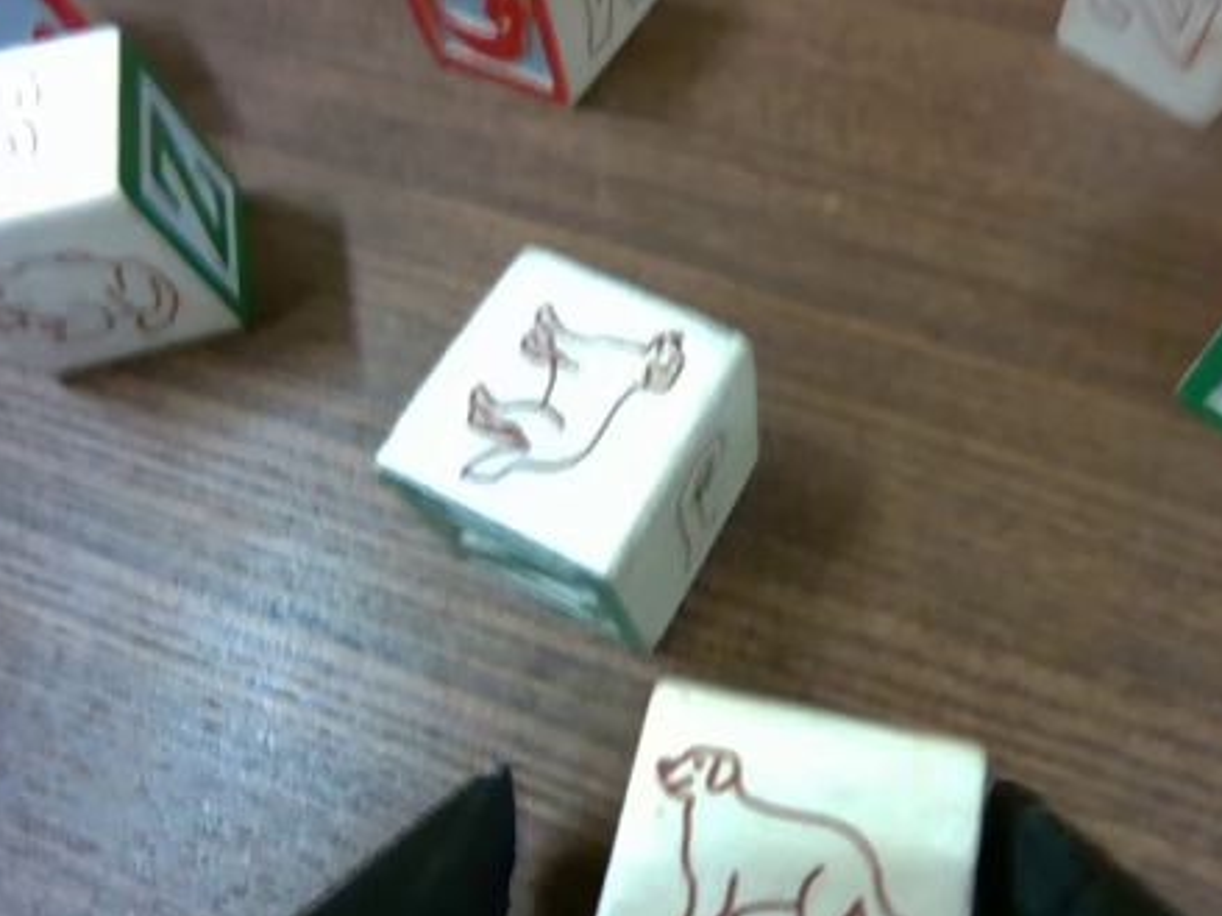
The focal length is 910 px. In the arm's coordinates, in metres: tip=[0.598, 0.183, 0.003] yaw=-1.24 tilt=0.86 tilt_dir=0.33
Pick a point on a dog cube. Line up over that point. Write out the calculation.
Dog cube: at (786, 845)
Going straight down, the gripper lands at: (746, 824)
Error right in the picture ≈ 0.004 m
Error up in the picture ≈ -0.004 m
Picture right, in the arm's axes = (cos(yaw), sin(yaw)) = (cos(-1.24), sin(-1.24)) = (0.325, -0.946)
Picture up, in the arm's axes = (-sin(yaw), cos(yaw)) = (0.946, 0.325)
Move = error right * picture right + error up * picture up = 0.004 * (0.325, -0.946) + (-0.004) * (0.946, 0.325) = (-0.002, -0.005) m
Goal = tip + move = (0.598, 0.183) + (-0.002, -0.005) = (0.596, 0.178) m
Length of the move = sqrt((-0.002)^2 + (-0.005)^2) = 0.005 m
Lined up already (within 0.02 m)? 0.005 < 0.02, so yes
